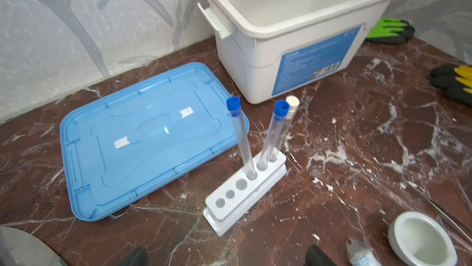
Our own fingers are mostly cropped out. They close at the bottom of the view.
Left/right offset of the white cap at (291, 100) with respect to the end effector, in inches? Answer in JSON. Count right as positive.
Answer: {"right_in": 3.0}
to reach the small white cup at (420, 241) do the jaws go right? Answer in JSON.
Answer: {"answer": true}
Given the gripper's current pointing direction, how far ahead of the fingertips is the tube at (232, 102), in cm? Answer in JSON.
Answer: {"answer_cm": 16.9}
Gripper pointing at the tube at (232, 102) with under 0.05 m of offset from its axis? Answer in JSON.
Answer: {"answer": true}
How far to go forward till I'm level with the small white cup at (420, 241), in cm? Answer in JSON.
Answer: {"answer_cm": 13.2}
